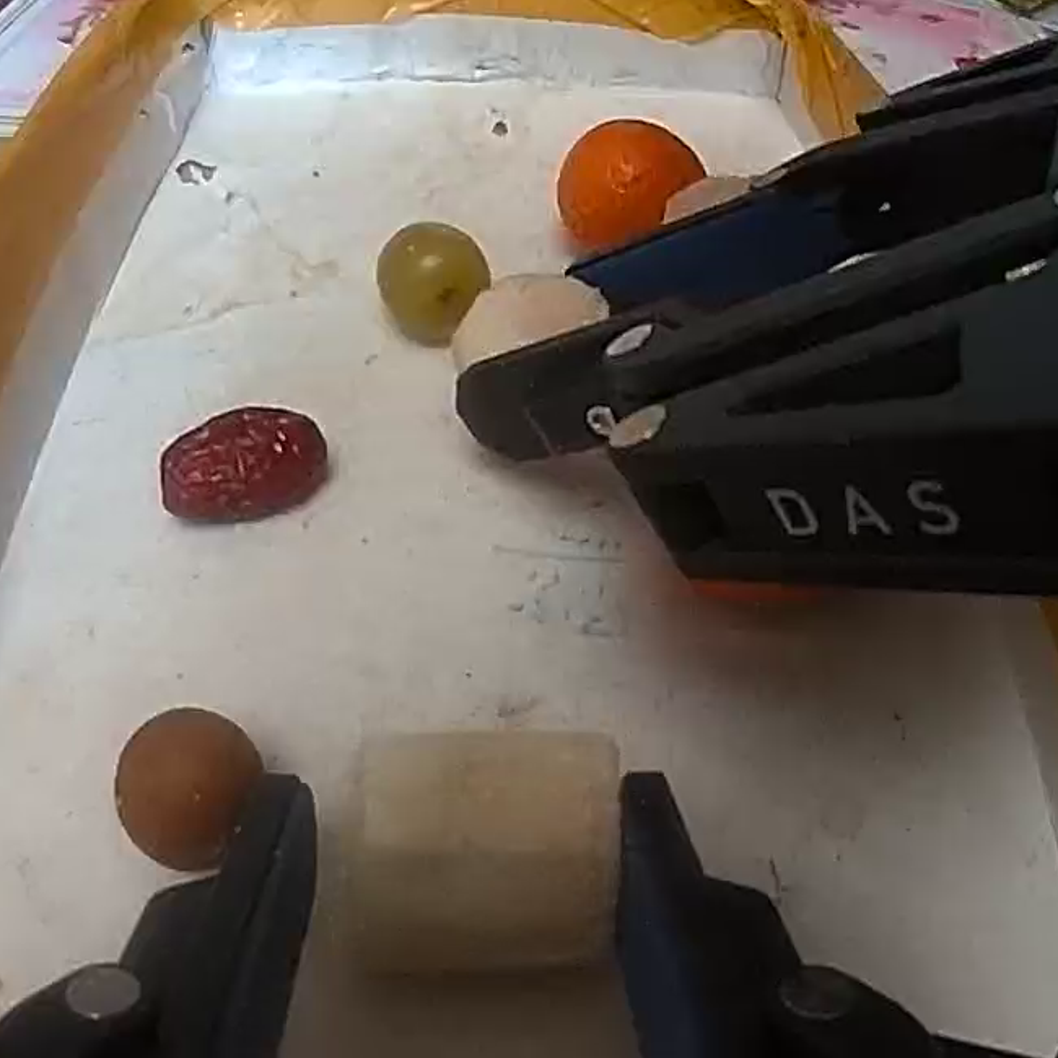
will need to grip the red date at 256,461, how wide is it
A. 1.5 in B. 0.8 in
B.
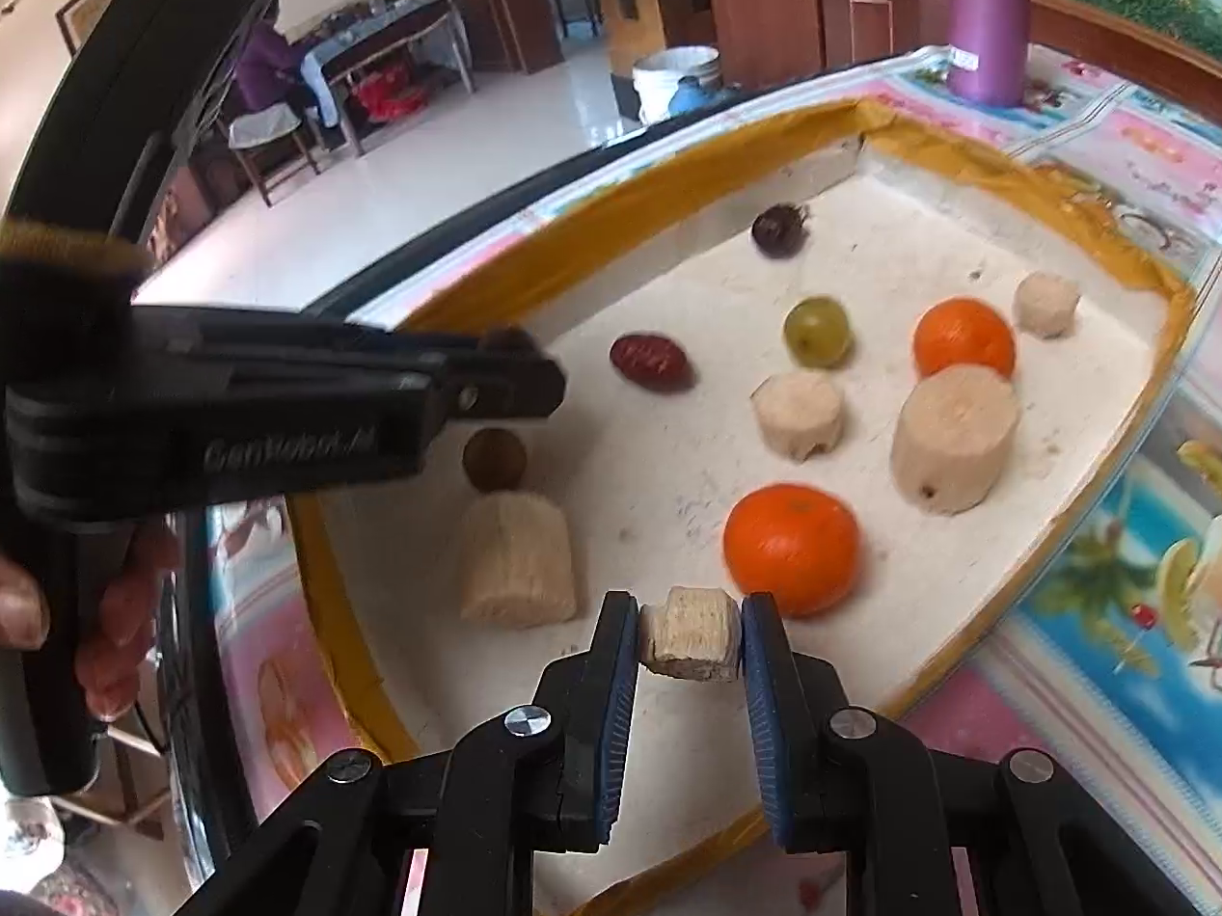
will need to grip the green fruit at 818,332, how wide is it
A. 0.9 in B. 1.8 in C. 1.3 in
A.
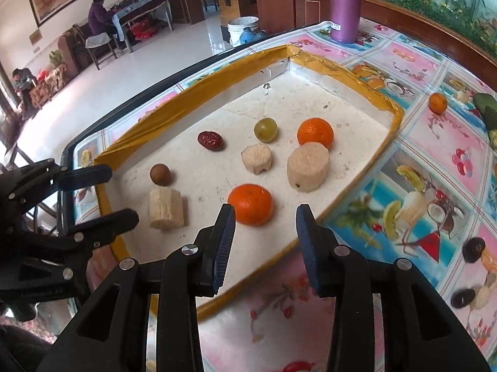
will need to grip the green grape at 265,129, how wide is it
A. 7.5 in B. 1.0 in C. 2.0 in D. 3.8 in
B.
